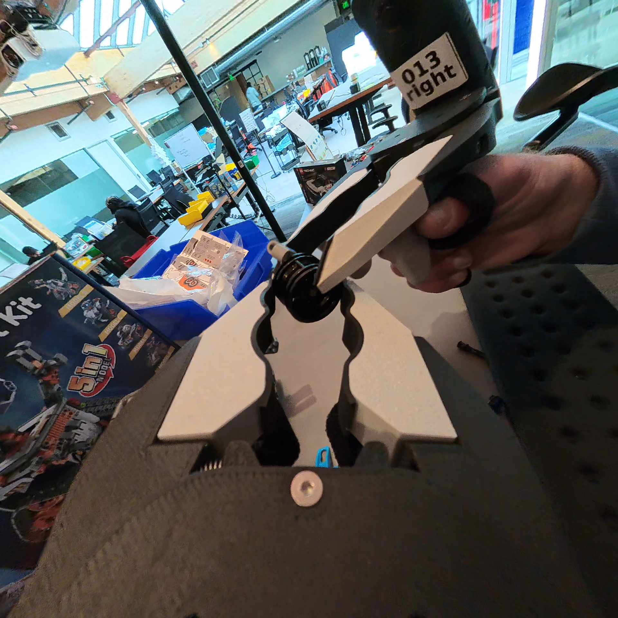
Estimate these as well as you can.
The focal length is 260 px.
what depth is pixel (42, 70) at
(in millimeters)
around 3051 mm
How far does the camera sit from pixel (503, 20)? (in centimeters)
around 306.1 cm
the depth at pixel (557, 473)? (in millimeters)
around 162 mm
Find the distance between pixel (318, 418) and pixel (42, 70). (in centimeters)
around 511.5 cm
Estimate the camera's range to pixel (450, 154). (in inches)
around 4.5 in
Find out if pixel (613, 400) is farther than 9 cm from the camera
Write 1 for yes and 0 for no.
1
